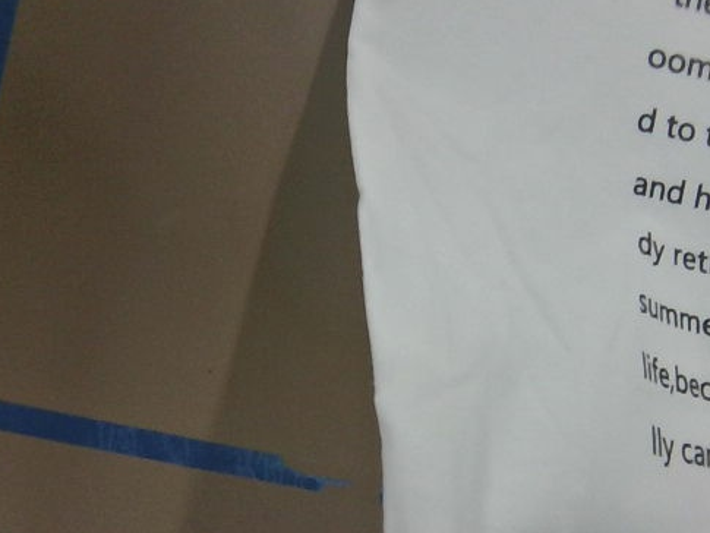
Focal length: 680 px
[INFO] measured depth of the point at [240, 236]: 229 millimeters
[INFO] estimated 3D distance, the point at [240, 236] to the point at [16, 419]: 94 millimeters
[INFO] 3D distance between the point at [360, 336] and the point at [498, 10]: 119 millimeters
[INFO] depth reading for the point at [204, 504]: 234 millimeters
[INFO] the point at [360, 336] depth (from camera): 233 millimeters
